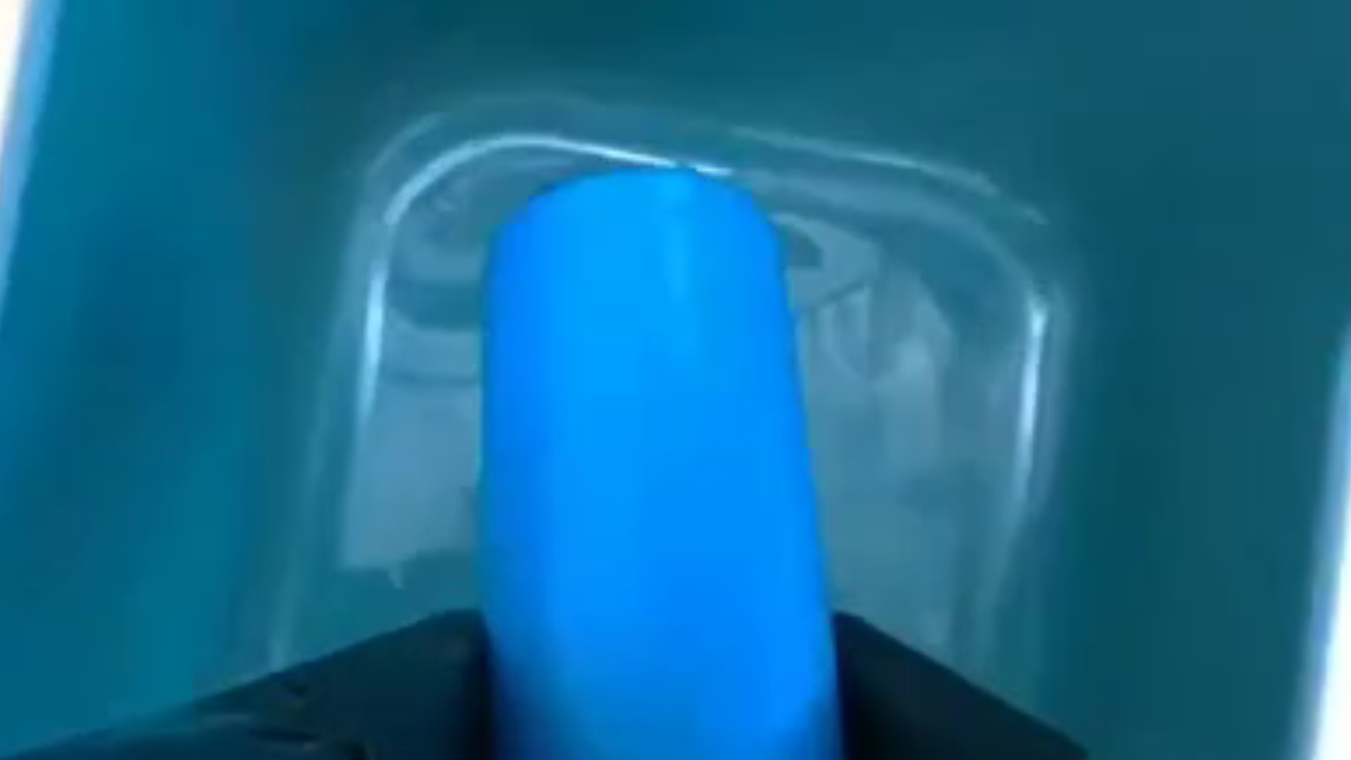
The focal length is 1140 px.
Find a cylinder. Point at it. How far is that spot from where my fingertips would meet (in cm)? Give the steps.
Where the fingertips would meet: at (644, 671), depth ≈ 11.0 cm
Cylinder: at (663, 730), depth ≈ 8.5 cm
Forward = object depth - fingertip depth = 8.5 - 11.0 = -2.5 cm
Right of the fingertips ≈ -0.1 cm
Down from the fingertips ≈ 0.0 cm
Straight-line distance = √(forward² + right² + down²) = √((-2.5)² + (-0.1)² + 0.0²) = 2.5 cm
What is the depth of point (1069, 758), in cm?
7.4
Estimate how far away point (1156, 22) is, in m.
0.131
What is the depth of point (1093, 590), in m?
0.165
